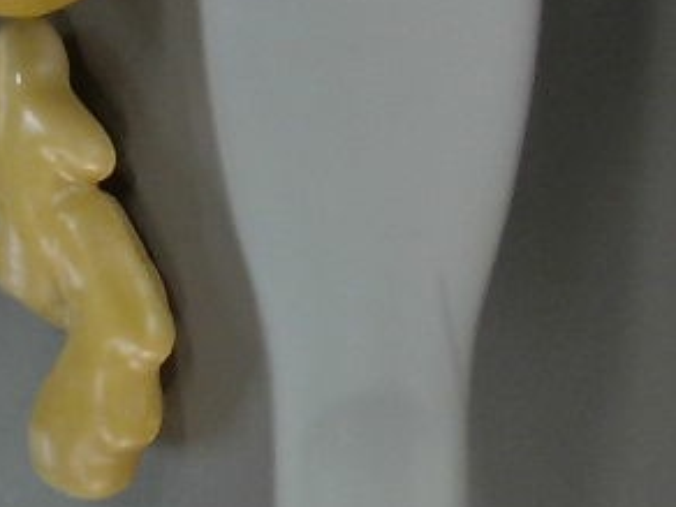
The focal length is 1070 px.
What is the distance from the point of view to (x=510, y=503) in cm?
25.4

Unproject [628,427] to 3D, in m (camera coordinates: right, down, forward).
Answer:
(0.063, 0.038, 0.235)

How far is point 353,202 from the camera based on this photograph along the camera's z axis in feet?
0.47

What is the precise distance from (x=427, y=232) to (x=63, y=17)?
0.603ft

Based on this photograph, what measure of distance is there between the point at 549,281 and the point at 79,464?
13.9 centimetres

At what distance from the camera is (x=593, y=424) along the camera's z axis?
0.24 meters

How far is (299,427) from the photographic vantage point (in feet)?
0.46

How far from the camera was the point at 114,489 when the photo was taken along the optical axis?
0.30 metres

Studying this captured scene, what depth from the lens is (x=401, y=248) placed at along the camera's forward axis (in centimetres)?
14.3

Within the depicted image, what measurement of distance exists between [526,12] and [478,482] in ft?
0.44

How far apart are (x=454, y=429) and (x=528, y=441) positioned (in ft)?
0.36

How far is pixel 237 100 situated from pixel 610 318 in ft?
0.37

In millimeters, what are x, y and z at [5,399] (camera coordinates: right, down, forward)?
(-111, 48, 349)

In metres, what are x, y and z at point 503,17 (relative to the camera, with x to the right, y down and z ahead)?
(0.023, -0.033, 0.153)

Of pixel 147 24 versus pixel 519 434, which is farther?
pixel 147 24

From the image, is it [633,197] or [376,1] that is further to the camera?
[633,197]

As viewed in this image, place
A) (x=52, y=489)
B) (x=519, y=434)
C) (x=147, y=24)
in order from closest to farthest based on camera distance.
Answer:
(x=519, y=434) → (x=147, y=24) → (x=52, y=489)

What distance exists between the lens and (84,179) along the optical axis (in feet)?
0.93

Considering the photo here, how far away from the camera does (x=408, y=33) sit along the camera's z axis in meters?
0.15

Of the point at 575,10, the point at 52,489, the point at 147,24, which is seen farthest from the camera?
the point at 52,489

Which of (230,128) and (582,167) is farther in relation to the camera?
(582,167)

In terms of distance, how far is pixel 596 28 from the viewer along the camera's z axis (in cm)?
21.9

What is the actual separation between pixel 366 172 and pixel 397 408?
3.2 cm
